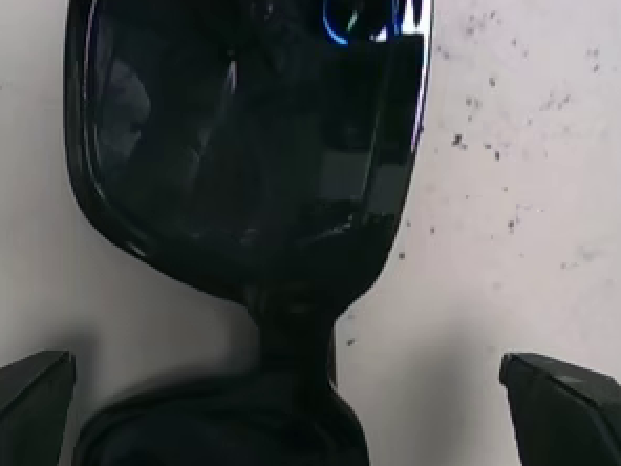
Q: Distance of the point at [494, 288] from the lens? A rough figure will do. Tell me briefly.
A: Looks like 0.16 meters.
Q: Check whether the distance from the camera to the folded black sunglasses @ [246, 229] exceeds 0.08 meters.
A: Yes
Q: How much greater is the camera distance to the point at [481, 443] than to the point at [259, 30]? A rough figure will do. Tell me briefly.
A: Around 0.05 meters deeper.
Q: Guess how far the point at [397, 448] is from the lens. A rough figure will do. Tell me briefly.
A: It's 0.16 meters away.
